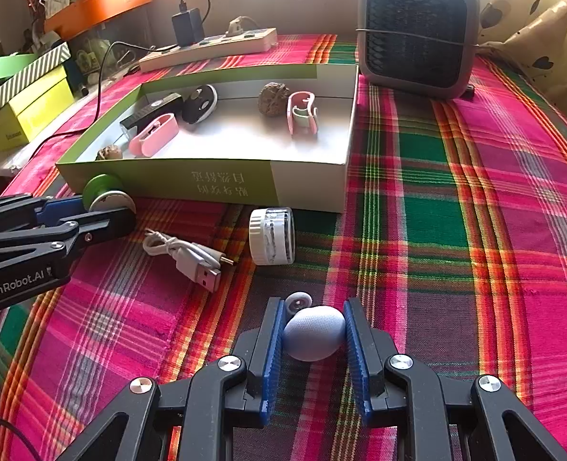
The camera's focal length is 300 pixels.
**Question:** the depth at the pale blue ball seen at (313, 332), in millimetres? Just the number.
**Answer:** 101

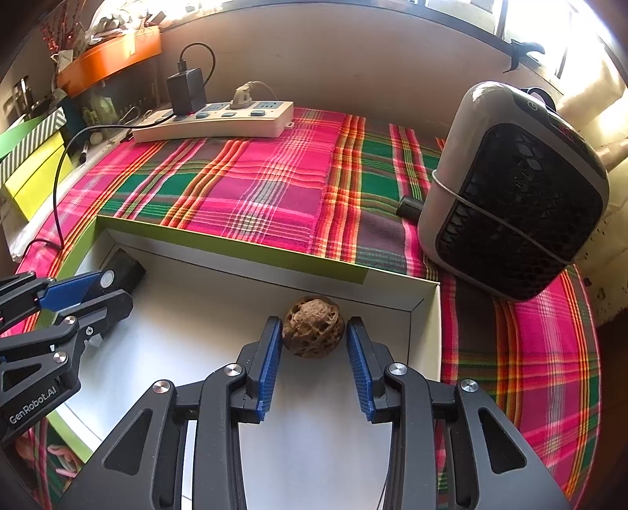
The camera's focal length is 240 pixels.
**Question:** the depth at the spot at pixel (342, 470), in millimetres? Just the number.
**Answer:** 86

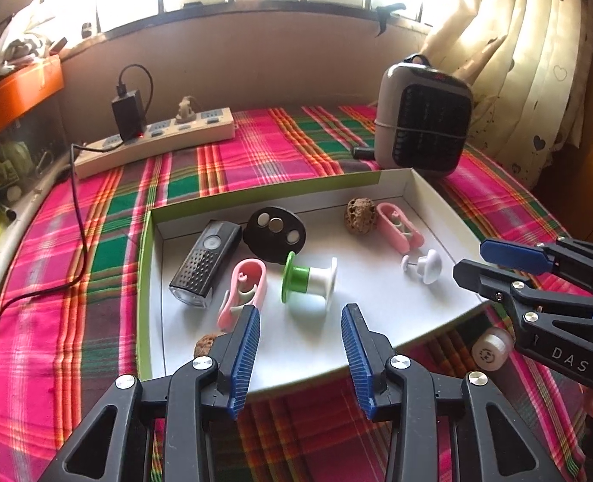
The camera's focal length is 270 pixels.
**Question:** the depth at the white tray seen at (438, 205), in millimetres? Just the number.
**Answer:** 210

